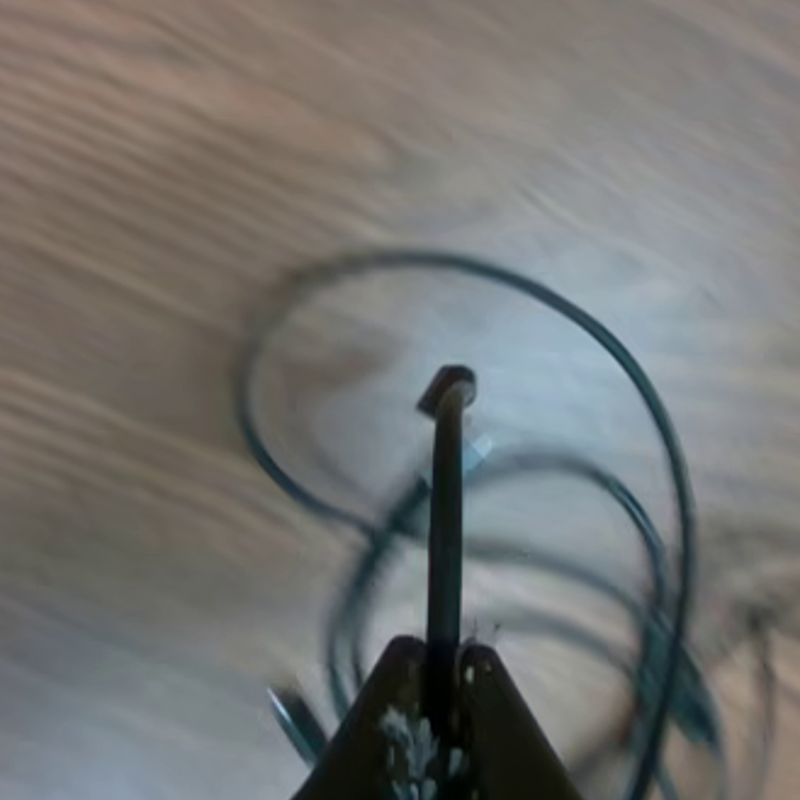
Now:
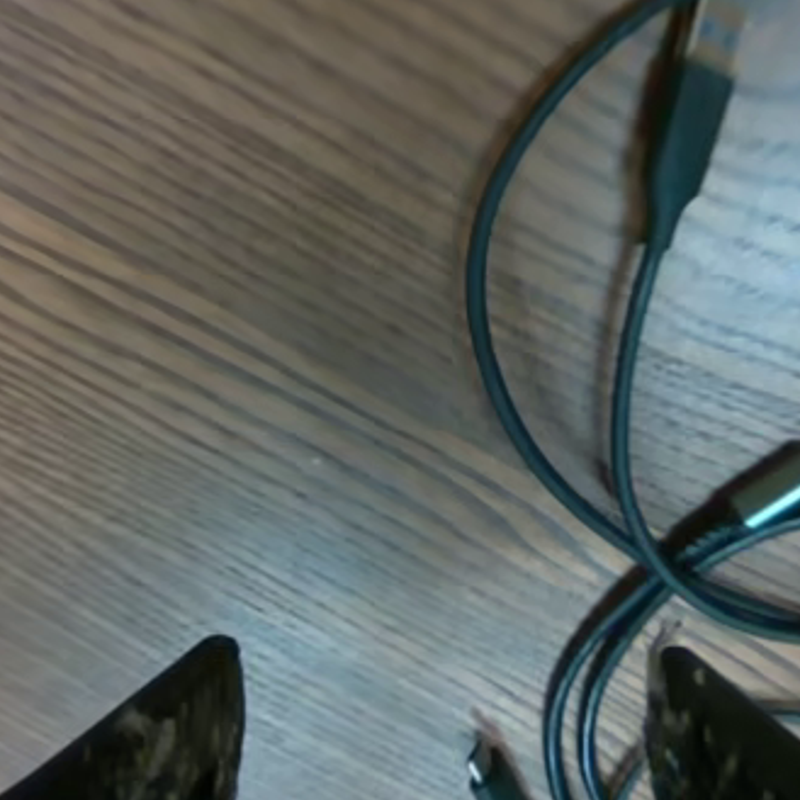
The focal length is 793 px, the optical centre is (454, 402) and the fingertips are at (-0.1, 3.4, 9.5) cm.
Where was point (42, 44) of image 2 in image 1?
out of view
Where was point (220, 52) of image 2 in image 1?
[57, 221]
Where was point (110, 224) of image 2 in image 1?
out of view
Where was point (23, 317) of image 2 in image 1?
out of view
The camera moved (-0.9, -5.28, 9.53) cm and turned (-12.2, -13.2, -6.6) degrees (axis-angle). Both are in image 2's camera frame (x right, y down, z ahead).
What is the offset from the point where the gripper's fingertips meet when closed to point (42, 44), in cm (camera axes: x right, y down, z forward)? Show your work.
In image 1: out of view, so can't triangulate
Depth by eye ≈ 17.6 cm
Right of the camera ≈ -9.3 cm
Down from the camera ≈ -8.0 cm
From the fingertips = (right, down, depth) − fingertips = (-9.3, -8.0, 17.6) − (-0.1, 3.4, 9.5) = (-9.2, -11.4, 8.1) cm
Between the fingers? no
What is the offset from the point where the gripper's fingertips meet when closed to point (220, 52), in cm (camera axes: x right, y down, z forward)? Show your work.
In image 1: (57, 221)
Lens distortion: small
With the camera's turn undone = (57, 221) rotated by (12.2, 13.2, 6.6) degrees = (276, 19)
Parallax in x = 276 − 220 = 56 px
Pixels from centre = 276 − 454 = -178 px
Depth = (focal length × move right − pixels from centre × move ahead) / parallax = (793 × (-0.9) − (-178) × 9.53) / 56 = (-713.7 − (-1696.34)) / 56 = 982.64 / 56 = 17.5 cm
Right of the camera ≈ -5.3 cm
Down from the camera ≈ -7.9 cm
From the fingertips = (right, down, depth) − fingertips = (-5.3, -7.9, 17.5) − (-0.1, 3.4, 9.5) = (-5.2, -11.3, 8.0) cm
Between the fingers? no
